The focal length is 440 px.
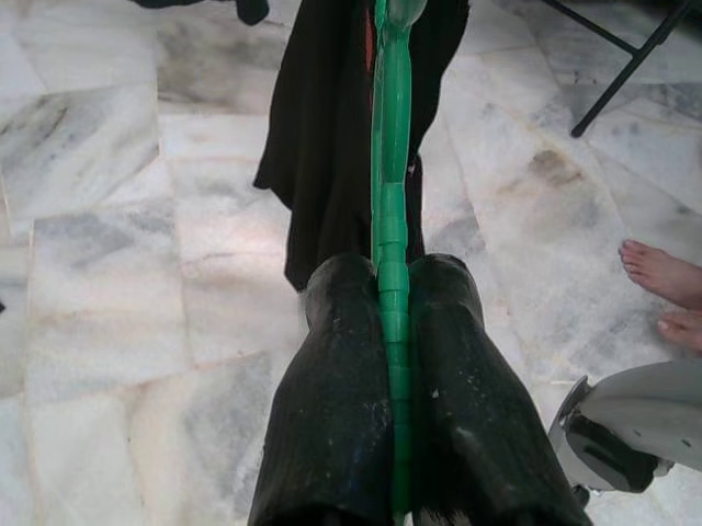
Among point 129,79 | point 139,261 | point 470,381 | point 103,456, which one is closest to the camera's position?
point 470,381

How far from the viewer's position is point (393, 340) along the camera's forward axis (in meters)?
0.073

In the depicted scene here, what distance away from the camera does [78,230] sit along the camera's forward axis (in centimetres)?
82.6

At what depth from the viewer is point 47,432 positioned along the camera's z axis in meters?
0.692

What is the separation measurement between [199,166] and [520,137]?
2.317 ft

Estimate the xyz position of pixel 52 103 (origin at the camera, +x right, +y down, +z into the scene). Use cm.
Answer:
(-65.1, -35.1, 93.3)

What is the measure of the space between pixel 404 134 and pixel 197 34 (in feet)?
3.730

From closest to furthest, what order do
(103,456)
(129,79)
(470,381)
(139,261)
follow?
(470,381)
(103,456)
(139,261)
(129,79)

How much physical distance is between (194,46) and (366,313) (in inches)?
44.82

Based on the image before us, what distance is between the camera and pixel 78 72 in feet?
3.170

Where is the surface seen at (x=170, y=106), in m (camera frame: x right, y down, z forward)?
(-0.402, -0.347, 0.947)

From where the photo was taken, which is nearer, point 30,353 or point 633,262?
point 30,353

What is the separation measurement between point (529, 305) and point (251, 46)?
2.769ft

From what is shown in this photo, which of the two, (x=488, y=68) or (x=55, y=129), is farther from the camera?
(x=488, y=68)

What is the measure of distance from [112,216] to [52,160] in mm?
190

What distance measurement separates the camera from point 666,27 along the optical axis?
87.2 cm

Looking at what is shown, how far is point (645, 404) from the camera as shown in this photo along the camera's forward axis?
1.058 feet

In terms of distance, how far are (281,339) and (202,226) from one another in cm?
27.2

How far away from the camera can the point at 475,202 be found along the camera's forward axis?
925 millimetres

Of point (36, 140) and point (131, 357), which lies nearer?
point (131, 357)

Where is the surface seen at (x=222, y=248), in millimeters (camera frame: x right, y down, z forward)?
(-254, -35, 836)

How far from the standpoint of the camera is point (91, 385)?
72.5cm

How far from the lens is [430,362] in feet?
0.212
